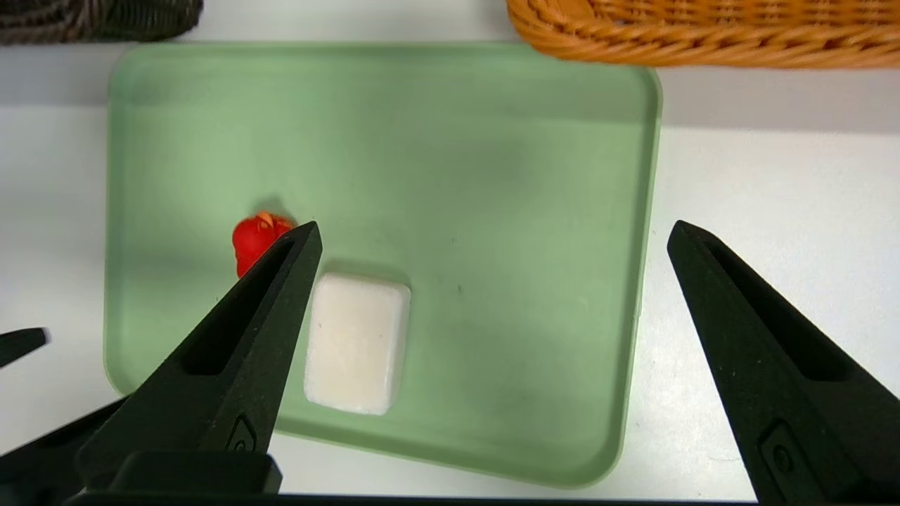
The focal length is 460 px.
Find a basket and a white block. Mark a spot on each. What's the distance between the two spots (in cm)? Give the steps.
Basket: pixel (785, 34), depth ≈ 18.0 cm
White block: pixel (361, 306), depth ≈ 28.6 cm
Offset in the image plane ≈ 22.4 cm
Depth offset = 28.6 - 18.0 = 10.6 cm
Total distance = √(offset in the image plane² + depth offset²) = √(22.4² + 10.6²) = 24.8 cm
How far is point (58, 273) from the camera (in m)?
0.368
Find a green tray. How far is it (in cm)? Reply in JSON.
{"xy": [460, 153], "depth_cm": 30.0}
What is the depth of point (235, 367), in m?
0.078
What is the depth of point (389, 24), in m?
0.309
